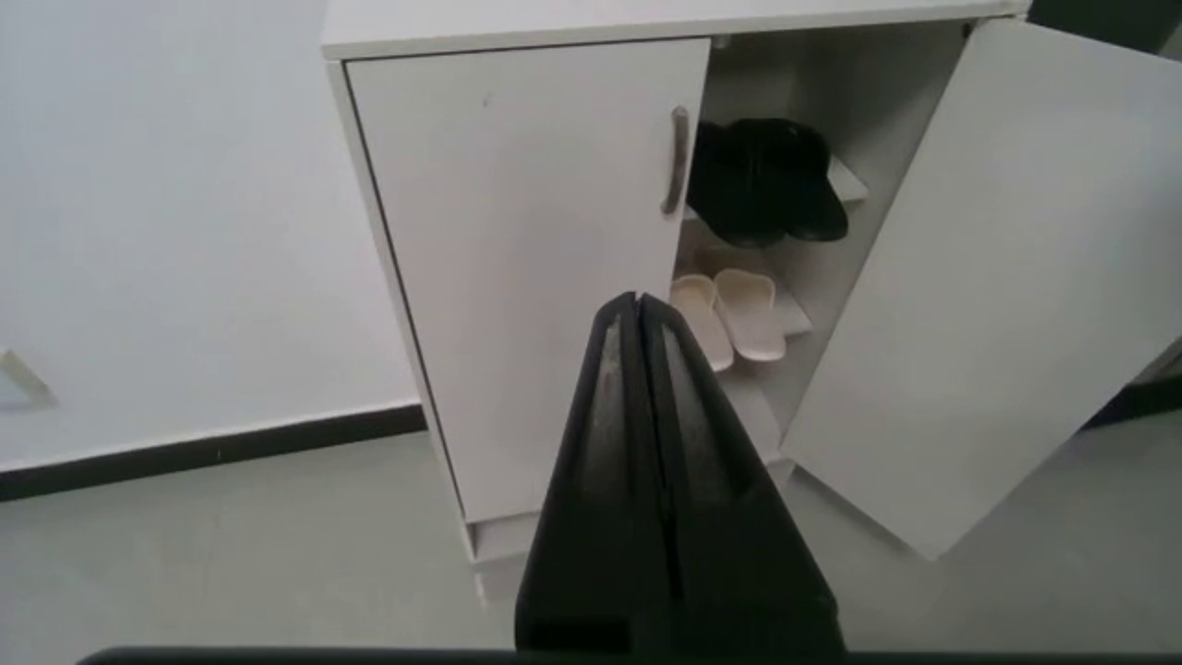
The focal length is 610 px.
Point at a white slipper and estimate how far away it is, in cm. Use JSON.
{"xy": [745, 303], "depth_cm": 91.5}
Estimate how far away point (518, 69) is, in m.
0.45
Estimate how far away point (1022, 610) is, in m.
1.06
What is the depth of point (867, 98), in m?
0.72
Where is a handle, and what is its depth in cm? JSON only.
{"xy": [678, 111], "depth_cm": 50.7}
